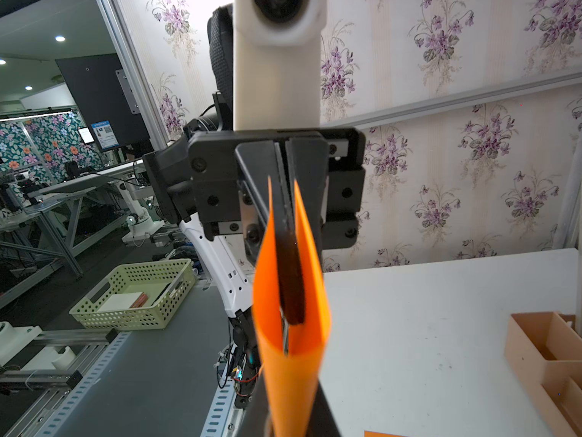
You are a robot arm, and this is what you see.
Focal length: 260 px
Q: what's the real distance pixel column 224, row 182 to pixel column 444, row 255
A: Approximately 804 millimetres.
Q: depth from camera for pixel column 117, row 10
A: Roughly 580 millimetres from the viewpoint.
Q: Which object has the greater depth, pixel column 400, row 194 or pixel column 130, row 287?
A: That's pixel column 130, row 287.
Q: How far into the scene is pixel column 479, row 312, counting from the camera?
A: About 558 millimetres.
Q: How far away does pixel column 444, row 255 sit from the point where this was shot?
A: 775 millimetres or so.
Q: What's the camera depth reading for pixel column 224, row 182?
A: Pixel column 224, row 182 sits about 152 millimetres away.
Q: What is the depth value of pixel column 542, row 181?
A: It's roughly 663 millimetres from the lens.
